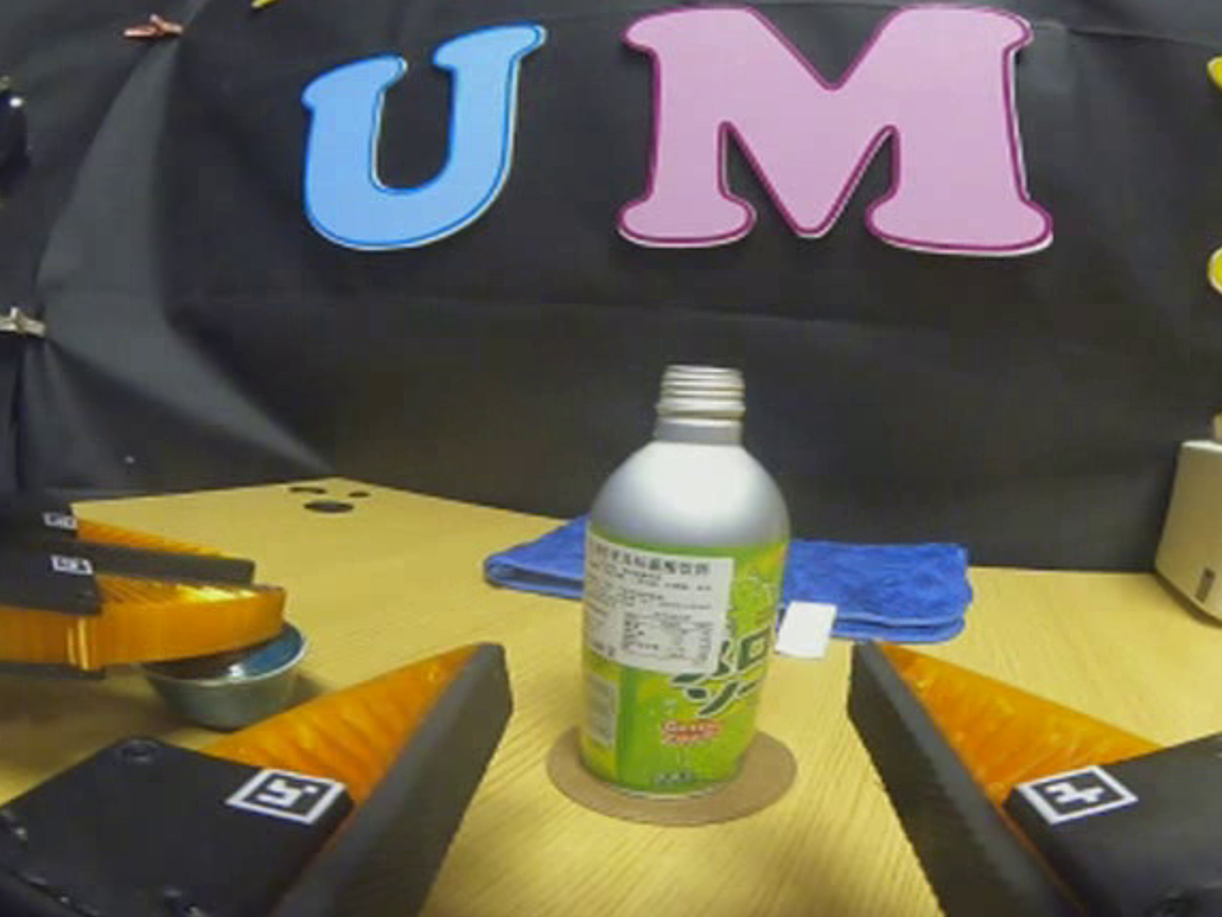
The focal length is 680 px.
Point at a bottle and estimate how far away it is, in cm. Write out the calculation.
Position in the image: (684, 625)
Edge pixels: (587, 575), (781, 587)
Size in the image = √((781 − 587)² + (587 − 575)²) = 194 px
Actual size ≈ 6.4 cm
Depth = focal length × actual size / size in the image = 680 × 6.4 / 194 = 22.4 cm
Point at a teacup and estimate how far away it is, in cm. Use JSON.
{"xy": [229, 682], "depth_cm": 20.5}
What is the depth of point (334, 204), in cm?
66.1
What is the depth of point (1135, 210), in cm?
45.0
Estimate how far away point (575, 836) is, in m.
0.198
